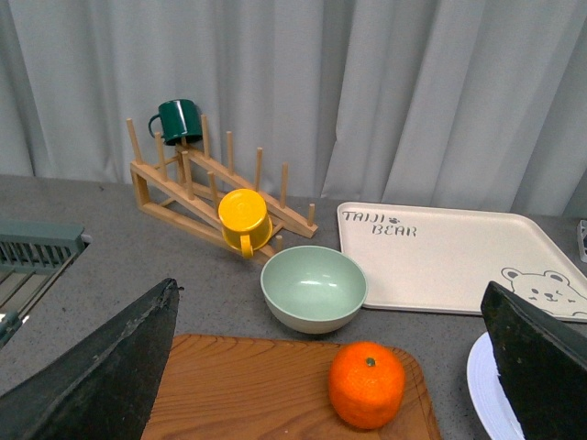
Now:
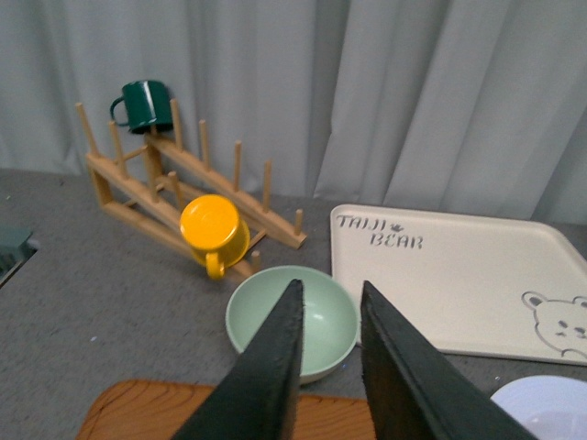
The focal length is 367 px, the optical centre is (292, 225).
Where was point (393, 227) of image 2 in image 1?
[390, 220]
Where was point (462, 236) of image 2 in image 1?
[451, 226]
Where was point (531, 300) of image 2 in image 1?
[509, 273]
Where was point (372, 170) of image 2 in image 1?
[371, 172]
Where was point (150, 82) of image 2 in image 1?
[182, 100]
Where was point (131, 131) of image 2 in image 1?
[166, 142]
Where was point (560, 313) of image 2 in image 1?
[533, 283]
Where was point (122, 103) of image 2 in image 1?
[158, 119]
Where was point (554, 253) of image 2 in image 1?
[529, 238]
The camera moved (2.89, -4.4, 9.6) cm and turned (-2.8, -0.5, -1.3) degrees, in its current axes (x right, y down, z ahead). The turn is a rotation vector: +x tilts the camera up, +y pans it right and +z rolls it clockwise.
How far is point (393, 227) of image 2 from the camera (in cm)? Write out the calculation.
Same point in image 1: (390, 220)
Lens distortion: small
Without the rotation = (390, 220) rotated by (2.8, 0.5, 1.3) degrees = (394, 204)
Parallax in y = 204 - 227 = -23 px
Pixels from centre = 204 - 225 = -21 px
Depth = (focal length * move down - pixels from centre * move ahead) / parallax = (367 * (-4.4) - (-21) * 9.6) / (-23) = (-1614.8 - (-201.6)) / (-23) = -1413.2 / (-23) = 61.4 cm
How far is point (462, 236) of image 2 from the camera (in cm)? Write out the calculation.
Same point in image 1: (451, 226)
Lens distortion: small
Without the rotation = (451, 226) rotated by (2.8, 0.5, 1.3) degrees = (455, 212)
Parallax in y = 212 - 236 = -24 px
Pixels from centre = 212 - 225 = -13 px
Depth = (focal length * move down - pixels from centre * move ahead) / parallax = (367 * (-4.4) - (-13) * 9.6) / (-24) = (-1614.8 - (-124.8)) / (-24) = -1490 / (-24) = 62.1 cm
